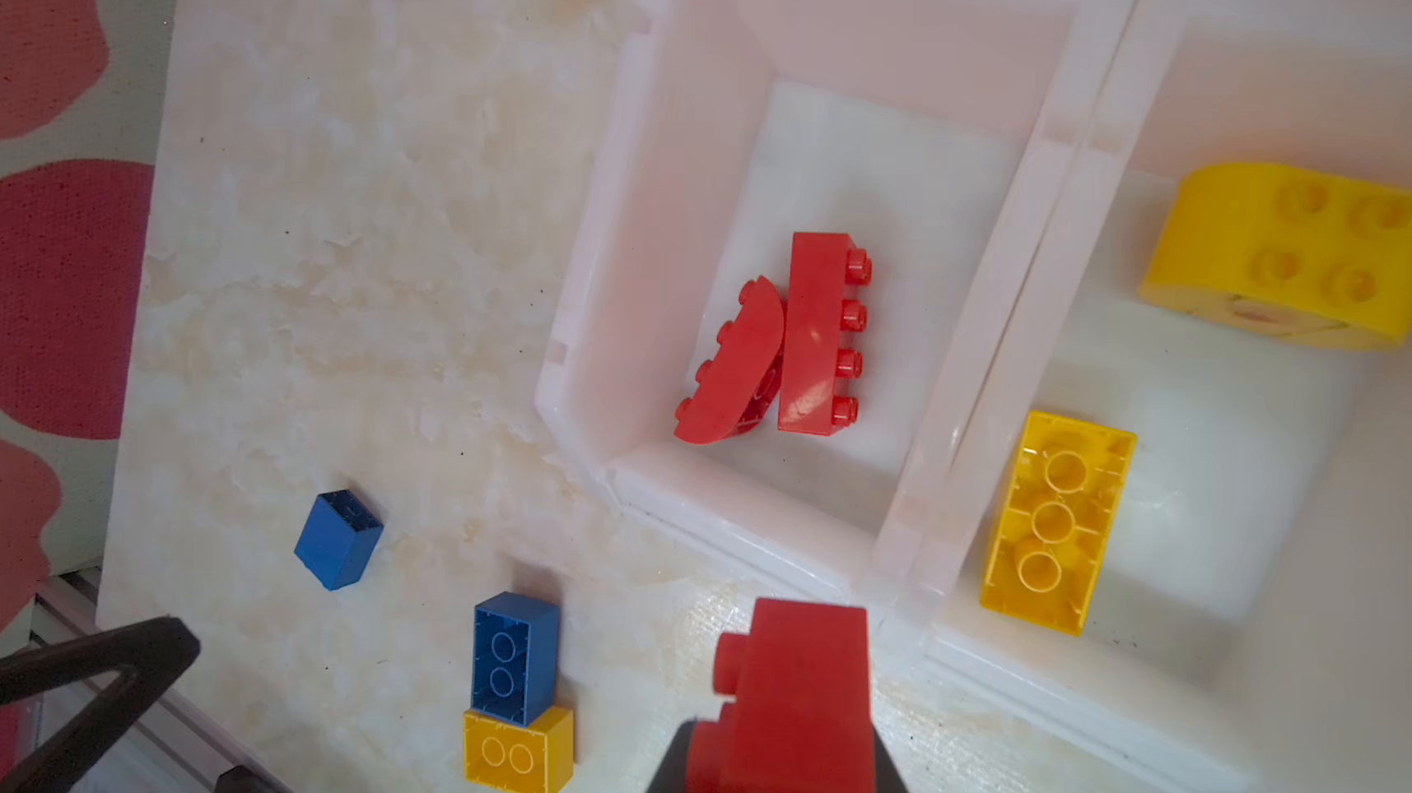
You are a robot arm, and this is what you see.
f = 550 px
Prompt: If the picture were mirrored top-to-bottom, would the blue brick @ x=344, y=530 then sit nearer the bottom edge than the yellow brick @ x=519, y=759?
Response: yes

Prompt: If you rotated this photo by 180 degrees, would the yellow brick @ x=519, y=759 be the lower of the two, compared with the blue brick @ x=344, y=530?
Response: no

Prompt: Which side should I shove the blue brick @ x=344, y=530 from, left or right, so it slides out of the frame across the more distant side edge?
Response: left

